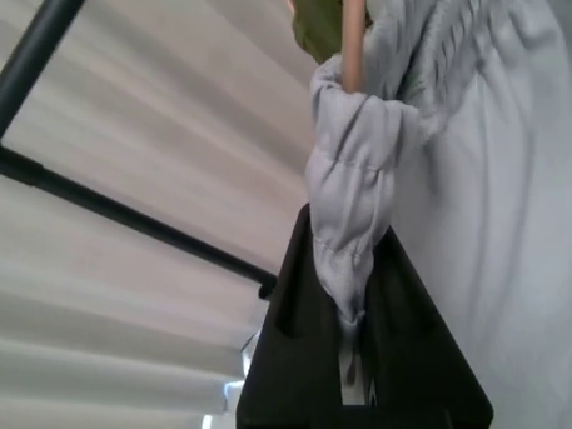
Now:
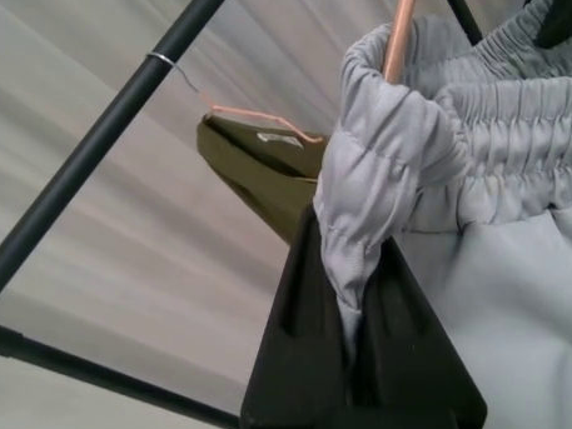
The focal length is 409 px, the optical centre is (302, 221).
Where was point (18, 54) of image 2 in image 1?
out of view
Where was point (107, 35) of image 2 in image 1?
out of view
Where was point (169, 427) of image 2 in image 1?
[194, 287]
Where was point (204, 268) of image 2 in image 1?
[224, 138]
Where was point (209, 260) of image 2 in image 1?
[229, 130]
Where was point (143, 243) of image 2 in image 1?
[161, 108]
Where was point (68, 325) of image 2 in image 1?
[93, 188]
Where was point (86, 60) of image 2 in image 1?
out of view
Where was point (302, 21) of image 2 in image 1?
out of view
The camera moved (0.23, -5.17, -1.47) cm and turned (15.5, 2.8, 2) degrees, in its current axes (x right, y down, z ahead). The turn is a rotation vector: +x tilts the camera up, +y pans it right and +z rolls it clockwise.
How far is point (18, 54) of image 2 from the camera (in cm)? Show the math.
Match in image 1: out of view, so can't triangulate
Depth ≈ 84.0 cm
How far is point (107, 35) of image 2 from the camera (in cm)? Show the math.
Match in image 1: out of view, so can't triangulate
Depth ≈ 91.7 cm
